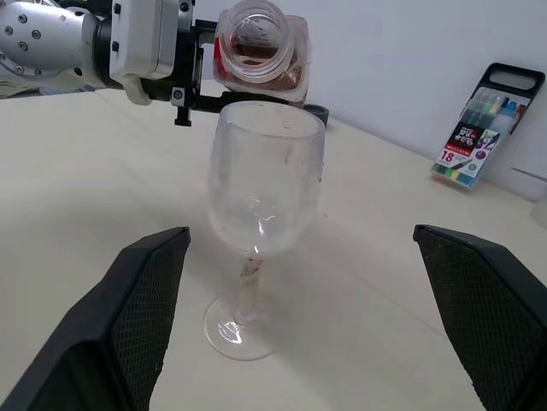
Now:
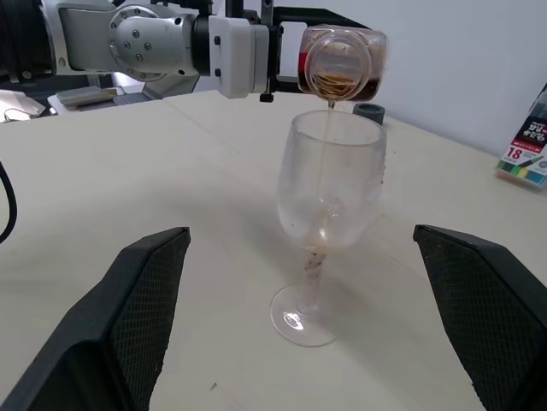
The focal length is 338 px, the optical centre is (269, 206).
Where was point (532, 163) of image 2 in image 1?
[463, 166]
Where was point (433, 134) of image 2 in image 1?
[374, 137]
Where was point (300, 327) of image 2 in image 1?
[238, 339]
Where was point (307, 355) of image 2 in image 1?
[244, 371]
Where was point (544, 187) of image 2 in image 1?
[474, 189]
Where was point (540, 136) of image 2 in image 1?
[469, 141]
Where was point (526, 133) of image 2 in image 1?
[457, 137]
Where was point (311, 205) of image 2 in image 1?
[244, 206]
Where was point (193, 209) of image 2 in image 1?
[122, 211]
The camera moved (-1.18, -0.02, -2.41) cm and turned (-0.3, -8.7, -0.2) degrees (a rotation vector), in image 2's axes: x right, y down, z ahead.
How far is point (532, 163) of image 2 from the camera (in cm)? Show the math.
In image 1: (463, 166)
Lens distortion: small
Without the rotation = (463, 166) rotated by (0.3, 8.7, 0.2) degrees = (539, 161)
Parallax in x = 539 - 532 = 7 px, too small to triangulate
Depth ~ 51.0 cm
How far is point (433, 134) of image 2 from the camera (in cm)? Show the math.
In image 1: (374, 137)
Lens distortion: small
Without the rotation = (374, 137) rotated by (0.3, 8.7, 0.2) degrees = (434, 131)
Parallax in y = 131 - 134 = -3 px, too small to triangulate
Depth ~ 69.4 cm
